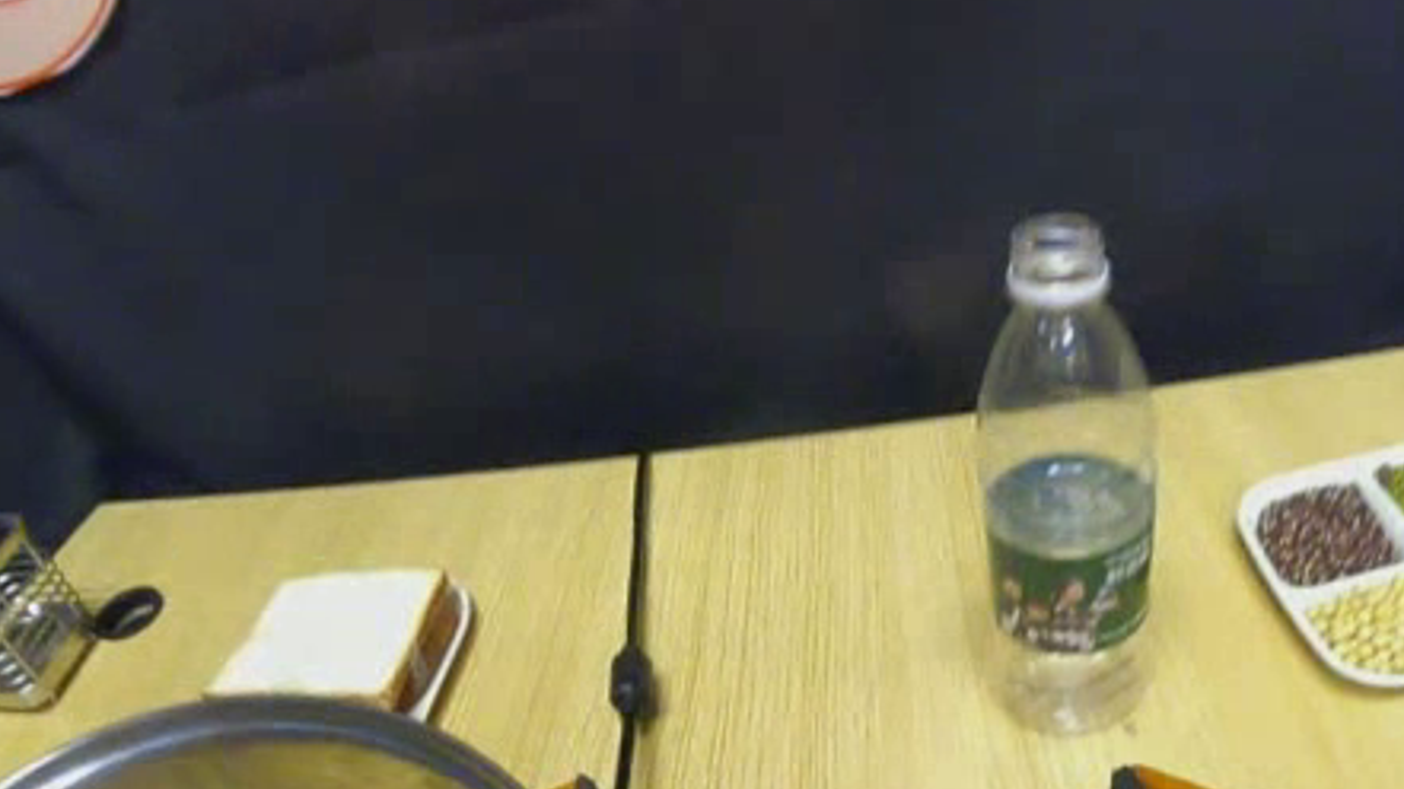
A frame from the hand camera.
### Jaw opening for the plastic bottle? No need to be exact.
56 mm

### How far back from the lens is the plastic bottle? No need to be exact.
299 mm

